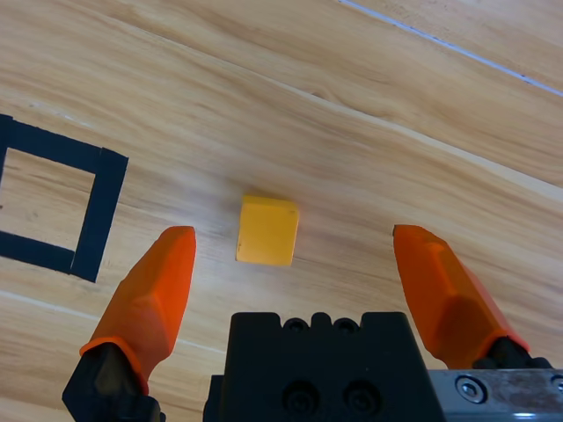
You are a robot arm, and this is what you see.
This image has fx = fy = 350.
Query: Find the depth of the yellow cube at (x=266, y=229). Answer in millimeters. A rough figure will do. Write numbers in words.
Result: two hundred twenty-nine millimetres
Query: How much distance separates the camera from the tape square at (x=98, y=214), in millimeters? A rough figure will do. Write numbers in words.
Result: two hundred fifty-eight millimetres
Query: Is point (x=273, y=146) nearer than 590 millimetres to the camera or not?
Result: yep
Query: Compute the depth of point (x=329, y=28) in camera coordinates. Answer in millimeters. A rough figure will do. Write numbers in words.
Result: two hundred forty-three millimetres
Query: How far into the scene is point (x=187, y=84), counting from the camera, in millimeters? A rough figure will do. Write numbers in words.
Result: two hundred forty-four millimetres
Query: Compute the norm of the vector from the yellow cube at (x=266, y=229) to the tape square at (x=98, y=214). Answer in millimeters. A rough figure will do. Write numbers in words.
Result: one hundred thirty-one millimetres
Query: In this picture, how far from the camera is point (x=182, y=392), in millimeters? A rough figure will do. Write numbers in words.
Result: two hundred ninety-two millimetres
